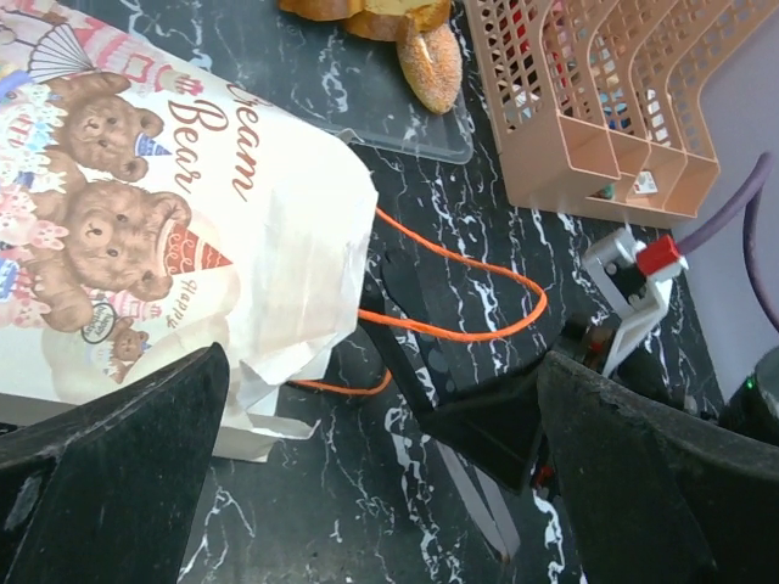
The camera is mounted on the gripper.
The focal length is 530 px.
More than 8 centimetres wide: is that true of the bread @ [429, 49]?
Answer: Nope
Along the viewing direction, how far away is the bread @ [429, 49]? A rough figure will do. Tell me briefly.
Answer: 53 centimetres, roughly.
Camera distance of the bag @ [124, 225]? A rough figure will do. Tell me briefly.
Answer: It's 26 centimetres away.
